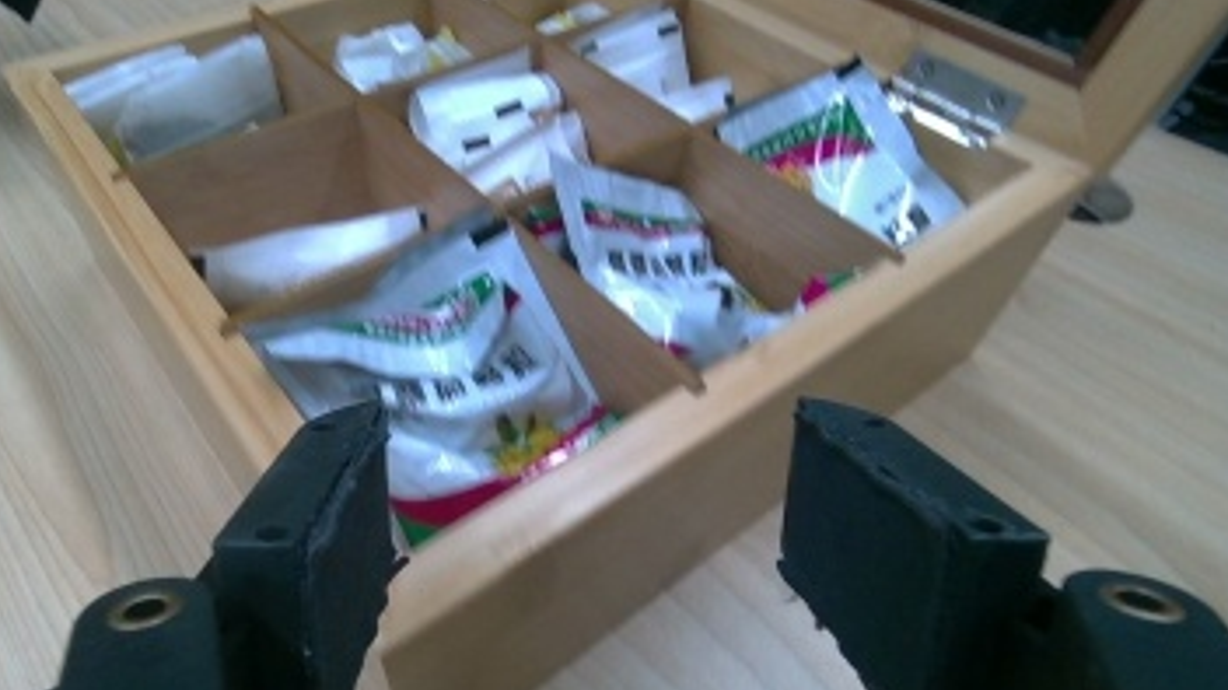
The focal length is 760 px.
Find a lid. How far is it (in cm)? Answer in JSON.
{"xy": [1093, 89], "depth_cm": 20.8}
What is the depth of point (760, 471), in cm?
18.7
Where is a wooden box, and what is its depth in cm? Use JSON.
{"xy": [537, 572], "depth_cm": 13.7}
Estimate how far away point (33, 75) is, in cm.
22.7
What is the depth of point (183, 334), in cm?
16.1
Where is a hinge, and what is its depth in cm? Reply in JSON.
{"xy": [963, 106], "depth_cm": 23.0}
